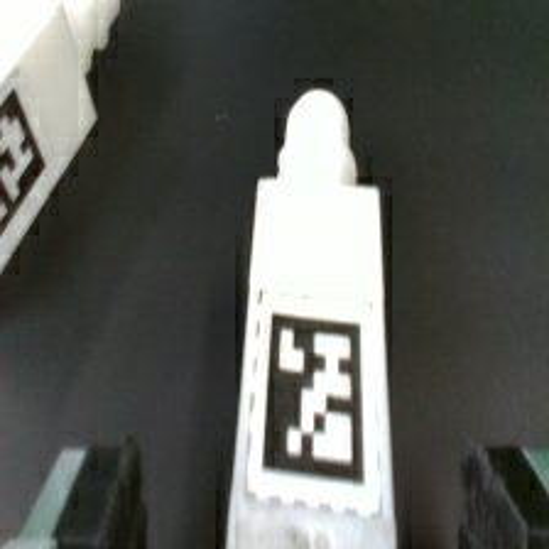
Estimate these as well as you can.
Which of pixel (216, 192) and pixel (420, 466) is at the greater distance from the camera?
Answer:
pixel (216, 192)
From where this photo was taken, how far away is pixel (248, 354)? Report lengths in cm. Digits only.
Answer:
8.3
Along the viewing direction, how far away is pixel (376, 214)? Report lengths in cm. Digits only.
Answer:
9.4
